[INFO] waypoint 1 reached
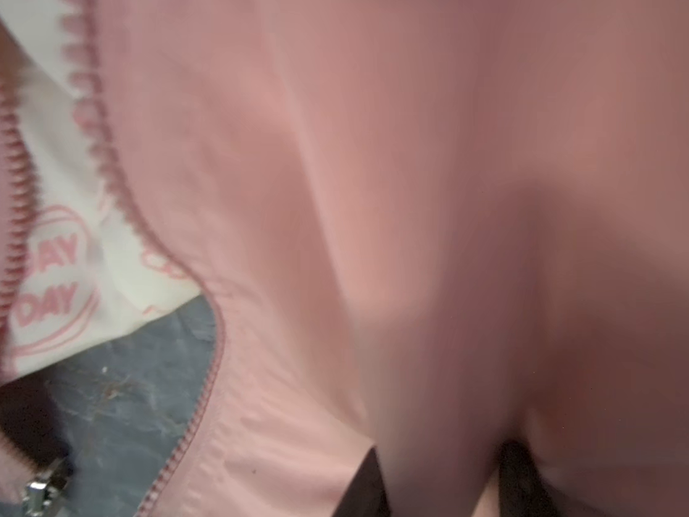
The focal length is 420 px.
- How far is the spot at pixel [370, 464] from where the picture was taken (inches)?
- Approx. 3.5 inches
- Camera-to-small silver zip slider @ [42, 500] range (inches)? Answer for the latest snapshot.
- Approx. 7.8 inches
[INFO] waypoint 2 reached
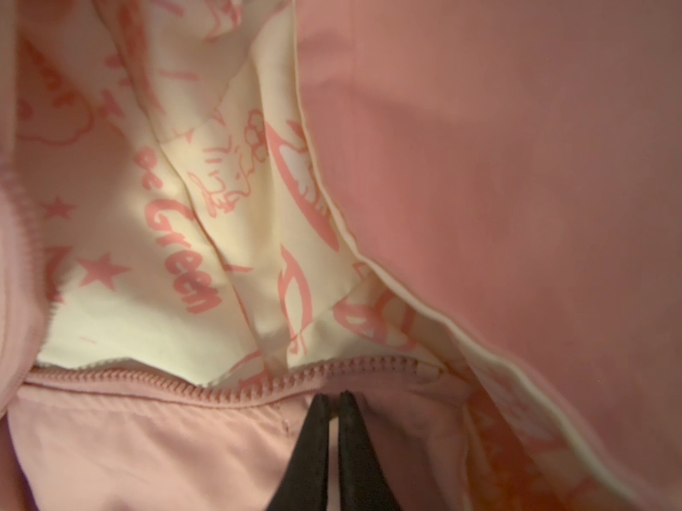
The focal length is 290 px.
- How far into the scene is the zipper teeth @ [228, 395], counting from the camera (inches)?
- Approx. 4.0 inches
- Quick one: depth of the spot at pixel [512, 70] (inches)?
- Approx. 2.9 inches
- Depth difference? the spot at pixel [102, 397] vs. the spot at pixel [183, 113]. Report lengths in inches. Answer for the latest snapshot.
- Approx. 1.0 inches
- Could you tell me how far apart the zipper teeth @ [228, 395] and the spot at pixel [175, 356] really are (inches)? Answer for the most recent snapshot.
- Approx. 0.9 inches
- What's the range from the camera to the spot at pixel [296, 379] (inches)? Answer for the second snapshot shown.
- Approx. 3.7 inches
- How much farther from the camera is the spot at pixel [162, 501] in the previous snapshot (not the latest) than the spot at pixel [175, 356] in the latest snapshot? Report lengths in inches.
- 2.3 inches
